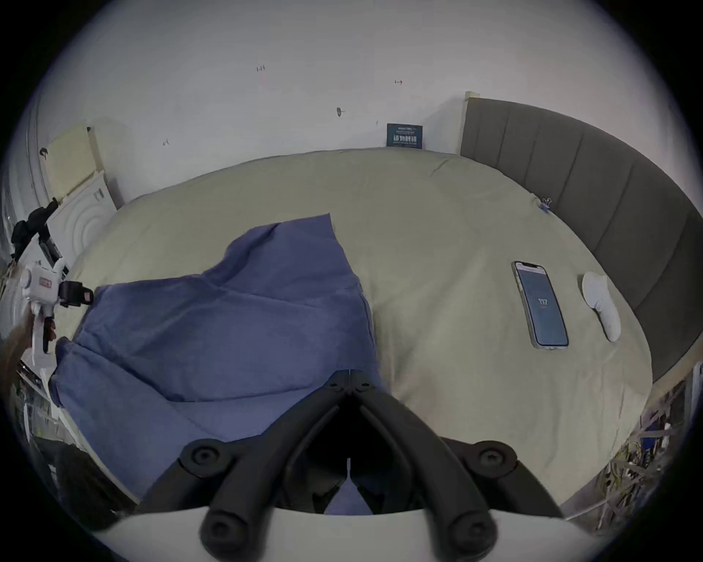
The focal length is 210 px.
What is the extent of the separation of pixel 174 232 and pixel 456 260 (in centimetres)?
59.4

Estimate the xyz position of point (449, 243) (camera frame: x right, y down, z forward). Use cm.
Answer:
(15.0, -5.8, 29.4)

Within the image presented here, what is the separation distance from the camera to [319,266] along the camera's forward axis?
0.823 ft

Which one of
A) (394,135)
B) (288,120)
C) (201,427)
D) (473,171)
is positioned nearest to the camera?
(201,427)

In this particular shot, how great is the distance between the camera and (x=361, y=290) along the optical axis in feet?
0.768

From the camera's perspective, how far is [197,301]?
199 millimetres

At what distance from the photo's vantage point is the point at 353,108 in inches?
28.50

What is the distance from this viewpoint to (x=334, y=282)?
23.5cm

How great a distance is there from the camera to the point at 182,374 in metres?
0.154

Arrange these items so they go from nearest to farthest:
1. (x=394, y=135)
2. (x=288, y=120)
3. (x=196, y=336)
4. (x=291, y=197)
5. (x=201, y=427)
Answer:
(x=201, y=427)
(x=196, y=336)
(x=291, y=197)
(x=288, y=120)
(x=394, y=135)

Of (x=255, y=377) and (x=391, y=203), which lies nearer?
(x=255, y=377)

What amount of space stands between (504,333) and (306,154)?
90.7 cm

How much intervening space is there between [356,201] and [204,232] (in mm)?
320

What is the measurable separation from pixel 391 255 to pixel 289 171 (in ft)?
1.671

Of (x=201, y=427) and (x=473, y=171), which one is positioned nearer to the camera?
(x=201, y=427)

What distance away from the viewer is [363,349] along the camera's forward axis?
178 mm

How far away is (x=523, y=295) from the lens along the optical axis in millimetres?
223

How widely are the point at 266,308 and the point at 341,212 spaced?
0.233m

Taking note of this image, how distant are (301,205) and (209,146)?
0.899 meters

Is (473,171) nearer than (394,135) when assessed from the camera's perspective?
Yes

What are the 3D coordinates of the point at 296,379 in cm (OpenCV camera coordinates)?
(-4.7, 8.4, 16.1)

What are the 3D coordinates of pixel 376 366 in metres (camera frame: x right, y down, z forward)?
(0.023, 0.076, 0.175)

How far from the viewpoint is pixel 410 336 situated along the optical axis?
7.95 inches
